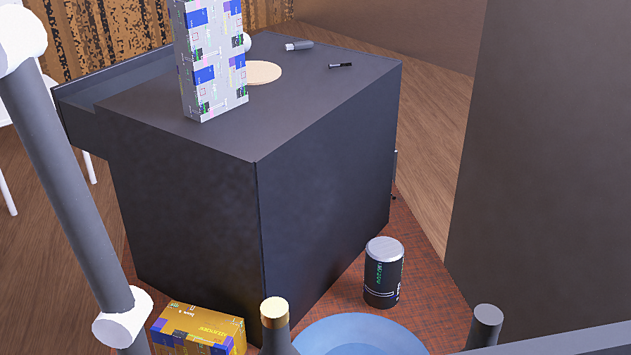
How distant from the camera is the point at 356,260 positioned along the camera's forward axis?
106.7 centimetres

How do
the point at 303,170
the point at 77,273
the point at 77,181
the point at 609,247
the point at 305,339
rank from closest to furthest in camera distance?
the point at 77,181
the point at 303,170
the point at 305,339
the point at 609,247
the point at 77,273

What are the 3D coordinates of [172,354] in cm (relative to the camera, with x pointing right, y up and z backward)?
(-22.8, -28.1, -84.7)

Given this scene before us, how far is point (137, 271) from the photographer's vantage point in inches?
39.87

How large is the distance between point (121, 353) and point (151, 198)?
248 mm

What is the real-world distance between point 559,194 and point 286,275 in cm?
60.2

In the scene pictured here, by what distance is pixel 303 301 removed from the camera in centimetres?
92.6

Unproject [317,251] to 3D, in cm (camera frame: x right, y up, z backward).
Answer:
(0.3, -12.5, -90.9)

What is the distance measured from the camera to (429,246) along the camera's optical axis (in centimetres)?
110.2

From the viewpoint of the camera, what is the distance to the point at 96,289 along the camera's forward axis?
649 millimetres

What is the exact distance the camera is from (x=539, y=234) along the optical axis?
1167mm

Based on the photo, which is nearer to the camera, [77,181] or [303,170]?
[77,181]

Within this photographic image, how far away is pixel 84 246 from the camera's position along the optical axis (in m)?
0.614

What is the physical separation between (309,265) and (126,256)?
0.416 meters

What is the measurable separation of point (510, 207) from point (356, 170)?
0.519m

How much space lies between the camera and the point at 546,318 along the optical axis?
117.9 cm

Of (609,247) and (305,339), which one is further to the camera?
(609,247)

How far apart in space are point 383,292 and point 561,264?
0.428 meters

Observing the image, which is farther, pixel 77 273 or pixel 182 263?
pixel 77 273

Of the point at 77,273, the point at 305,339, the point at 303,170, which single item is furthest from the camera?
the point at 77,273

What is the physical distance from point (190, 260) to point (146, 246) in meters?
0.115

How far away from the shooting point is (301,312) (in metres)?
0.929

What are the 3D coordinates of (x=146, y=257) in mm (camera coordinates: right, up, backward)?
(-307, -145, -965)
